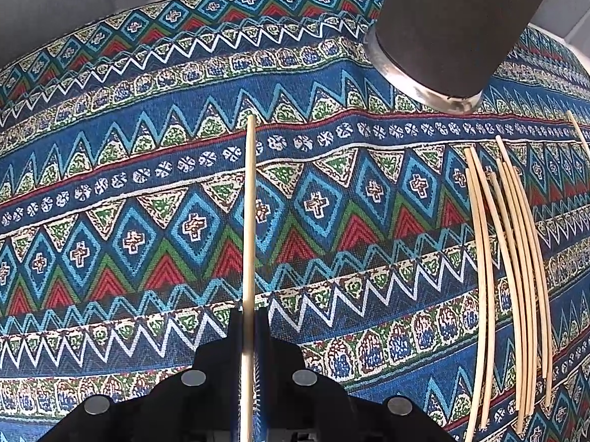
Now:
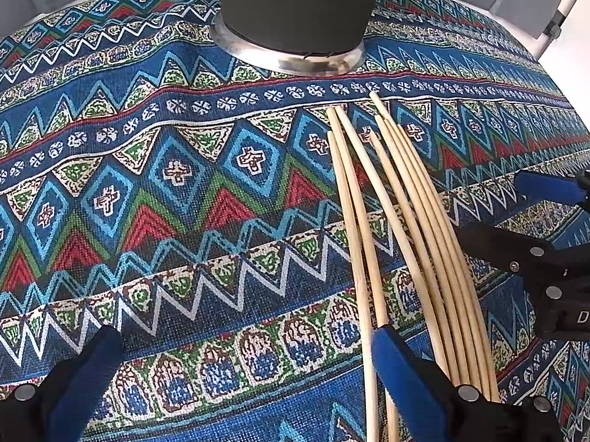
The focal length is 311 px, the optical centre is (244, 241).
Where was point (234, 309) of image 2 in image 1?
[411, 298]
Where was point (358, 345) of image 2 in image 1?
[476, 328]
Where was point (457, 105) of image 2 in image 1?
[543, 148]
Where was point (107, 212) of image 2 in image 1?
[317, 214]
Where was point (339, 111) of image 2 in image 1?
[473, 151]
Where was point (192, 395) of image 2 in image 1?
[381, 359]
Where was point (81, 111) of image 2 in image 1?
[272, 114]
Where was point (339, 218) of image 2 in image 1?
[472, 238]
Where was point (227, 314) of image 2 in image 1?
[407, 301]
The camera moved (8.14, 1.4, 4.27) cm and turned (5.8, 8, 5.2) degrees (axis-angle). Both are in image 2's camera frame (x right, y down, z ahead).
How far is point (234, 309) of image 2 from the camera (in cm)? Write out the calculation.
In image 1: (411, 298)
Lens distortion: too large to triangulate
Estimated depth ≈ 12.4 cm
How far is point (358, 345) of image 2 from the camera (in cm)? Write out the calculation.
In image 1: (476, 328)
Lens distortion: too large to triangulate
Estimated depth ≈ 12.1 cm
